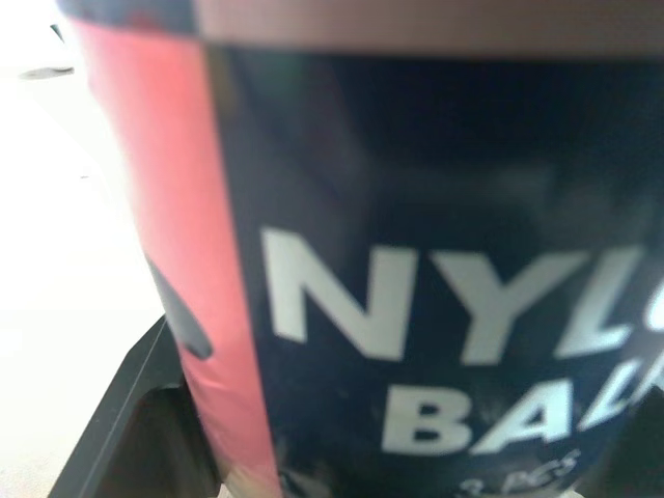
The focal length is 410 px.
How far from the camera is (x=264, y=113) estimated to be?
0.119ft

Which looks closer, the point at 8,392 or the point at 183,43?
the point at 183,43

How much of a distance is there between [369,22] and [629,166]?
26 mm

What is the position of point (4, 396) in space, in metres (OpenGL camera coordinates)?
(-0.089, -0.040, -0.110)

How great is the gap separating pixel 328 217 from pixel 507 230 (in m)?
0.017

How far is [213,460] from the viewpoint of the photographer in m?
0.065

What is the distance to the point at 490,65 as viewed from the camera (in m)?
0.032

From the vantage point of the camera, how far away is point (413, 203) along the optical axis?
3.8cm

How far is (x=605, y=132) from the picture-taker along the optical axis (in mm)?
35

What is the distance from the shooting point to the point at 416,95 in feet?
0.112

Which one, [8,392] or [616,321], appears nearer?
[616,321]

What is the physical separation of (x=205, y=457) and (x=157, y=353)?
0.019 meters

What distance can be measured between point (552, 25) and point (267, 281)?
3.5cm

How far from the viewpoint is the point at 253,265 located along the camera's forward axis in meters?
0.044

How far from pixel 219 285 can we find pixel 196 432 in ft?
0.096

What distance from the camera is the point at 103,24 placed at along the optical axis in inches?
1.47

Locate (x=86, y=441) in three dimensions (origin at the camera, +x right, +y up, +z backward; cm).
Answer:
(-3.3, -2.5, -5.3)

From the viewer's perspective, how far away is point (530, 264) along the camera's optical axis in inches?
1.58

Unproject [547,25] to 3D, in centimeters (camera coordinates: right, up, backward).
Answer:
(1.6, 1.7, -3.1)

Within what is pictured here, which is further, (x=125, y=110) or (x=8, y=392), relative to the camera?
(x=8, y=392)
